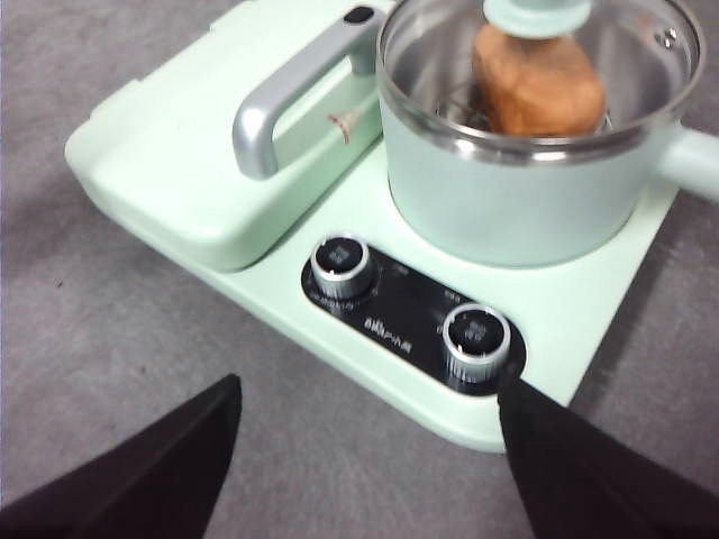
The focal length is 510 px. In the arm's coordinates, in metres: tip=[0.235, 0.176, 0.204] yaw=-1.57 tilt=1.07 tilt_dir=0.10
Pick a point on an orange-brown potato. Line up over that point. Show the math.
Orange-brown potato: pixel (538, 84)
Spot straight below the gripper: below the picture
Error right in the picture ~ 0.077 m
Error up in the picture ~ 0.176 m
Picture right, in the arm's axes = (cos(yaw), sin(yaw)) = (cos(-1.57), sin(-1.57)) = (0.001, -1.000)
Picture up, in the arm's axes = (-sin(yaw), cos(yaw)) = (1.000, 0.001)
Move = error right * picture right + error up * picture up = 0.077 * (0.001, -1.000) + 0.176 * (1.000, 0.001) = (0.176, -0.077) m
Target = tip + move = (0.235, 0.176) + (0.176, -0.077) = (0.411, 0.099) m
Distance to move = sqrt(0.176**2 + (-0.077)**2) = 0.192 m
Lined up before moving (within 0.02 m)? 0.192 >= 0.02, so no
